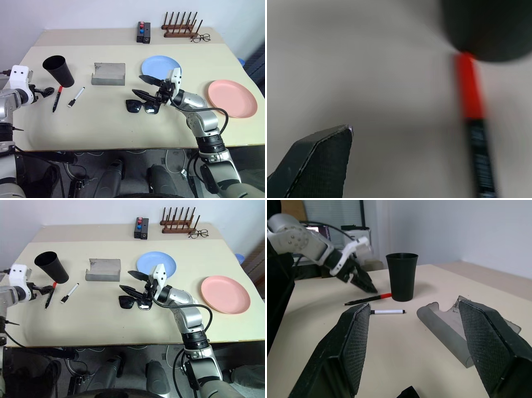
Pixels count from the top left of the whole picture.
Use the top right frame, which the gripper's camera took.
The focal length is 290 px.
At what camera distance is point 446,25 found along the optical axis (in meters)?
0.148

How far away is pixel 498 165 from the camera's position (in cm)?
12.8

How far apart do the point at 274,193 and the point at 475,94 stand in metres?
0.101

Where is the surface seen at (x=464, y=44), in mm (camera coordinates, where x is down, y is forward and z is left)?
(-27, 143, -33)

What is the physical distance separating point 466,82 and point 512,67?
1.08 inches

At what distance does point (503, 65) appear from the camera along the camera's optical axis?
14.7 cm

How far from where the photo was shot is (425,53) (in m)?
0.155

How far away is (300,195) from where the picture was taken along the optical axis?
6.6 cm

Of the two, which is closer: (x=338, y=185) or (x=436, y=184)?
(x=338, y=185)

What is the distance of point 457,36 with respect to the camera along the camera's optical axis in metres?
0.143

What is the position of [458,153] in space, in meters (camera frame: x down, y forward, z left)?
(0.026, 0.133, -0.028)

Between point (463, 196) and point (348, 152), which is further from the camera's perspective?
point (463, 196)

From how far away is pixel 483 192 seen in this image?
0.121 meters

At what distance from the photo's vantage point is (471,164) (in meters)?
0.129

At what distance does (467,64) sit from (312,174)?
0.098 metres

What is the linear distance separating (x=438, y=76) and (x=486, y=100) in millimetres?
28
